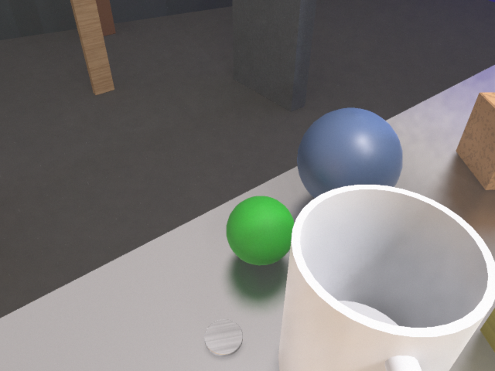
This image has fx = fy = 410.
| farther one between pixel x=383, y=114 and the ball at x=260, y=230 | pixel x=383, y=114 |
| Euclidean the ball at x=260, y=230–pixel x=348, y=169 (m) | 0.06 |
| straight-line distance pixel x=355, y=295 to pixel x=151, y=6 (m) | 3.28 |
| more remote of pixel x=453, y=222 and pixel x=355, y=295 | pixel x=355, y=295 |
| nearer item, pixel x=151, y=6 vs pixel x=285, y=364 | pixel x=285, y=364 |
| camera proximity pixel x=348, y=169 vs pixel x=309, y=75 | pixel x=348, y=169 |
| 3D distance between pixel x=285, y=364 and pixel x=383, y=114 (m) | 2.02 |
